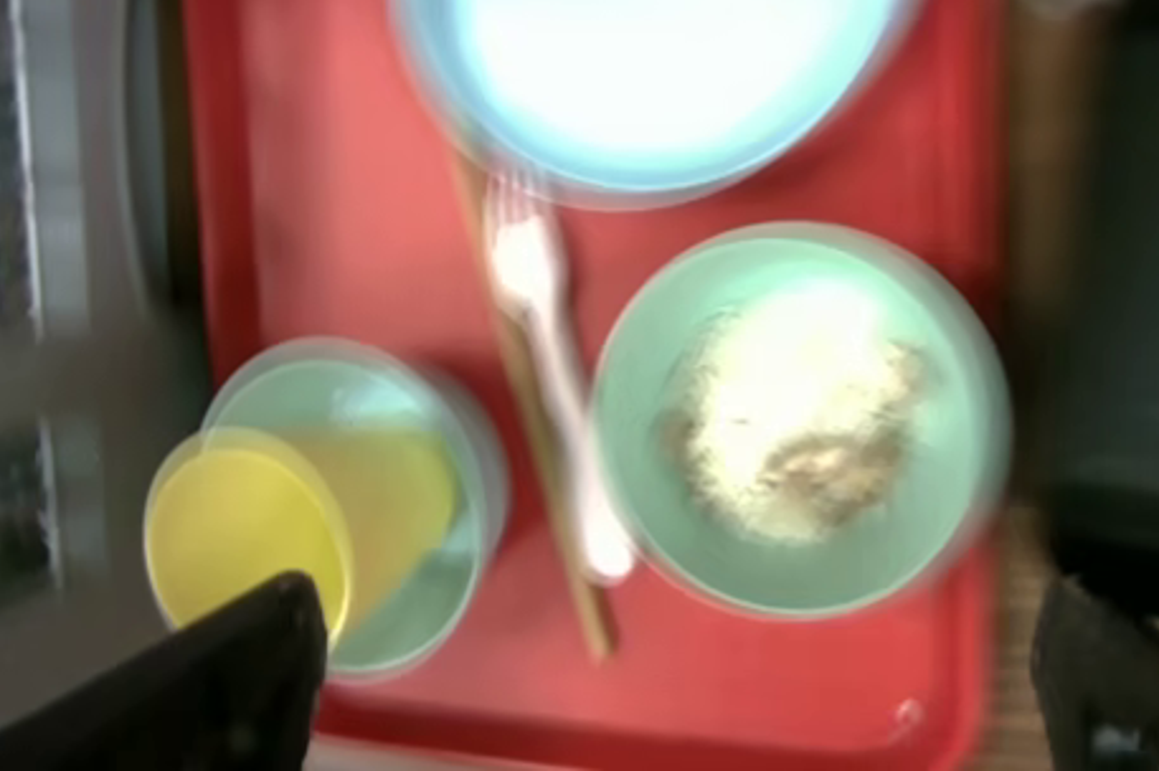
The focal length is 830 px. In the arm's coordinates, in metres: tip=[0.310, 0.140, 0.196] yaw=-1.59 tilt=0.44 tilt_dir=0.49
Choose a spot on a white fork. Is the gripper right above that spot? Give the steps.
White fork: at (523, 239)
Where the gripper would land: (801, 390)
Offset right in the picture ≈ -0.105 m
Offset up in the picture ≈ 0.051 m
Picture right, in the arm's axes = (cos(yaw), sin(yaw)) = (cos(-1.59), sin(-1.59)) = (-0.019, -1.000)
Picture up, in the arm's axes = (-sin(yaw), cos(yaw)) = (1.000, -0.019)
Move = offset right * picture right + offset up * picture up = -0.105 * (-0.019, -1.000) + 0.051 * (1.000, -0.019) = (0.053, 0.104) m
New position = tip + move = (0.310, 0.140) + (0.053, 0.104) = (0.363, 0.244) m
Length of the move = sqrt(0.053^2 + 0.104^2) = 0.117 m
Lined up (within 0.02 m)? 0.117 >= 0.02, so no
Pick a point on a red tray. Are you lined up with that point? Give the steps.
Red tray: at (333, 229)
Where the gripper would land: (801, 390)
Offset right in the picture ≈ -0.192 m
Offset up in the picture ≈ 0.056 m
Picture right, in the arm's axes = (cos(yaw), sin(yaw)) = (cos(-1.59), sin(-1.59)) = (-0.019, -1.000)
Picture up, in the arm's axes = (-sin(yaw), cos(yaw)) = (1.000, -0.019)
Move = offset right * picture right + offset up * picture up = -0.192 * (-0.019, -1.000) + 0.056 * (1.000, -0.019) = (0.060, 0.191) m
New position = tip + move = (0.310, 0.140) + (0.060, 0.191) = (0.370, 0.331) m
Length of the move = sqrt(0.060^2 + 0.191^2) = 0.200 m
Lined up (within 0.02 m)? 0.200 >= 0.02, so no
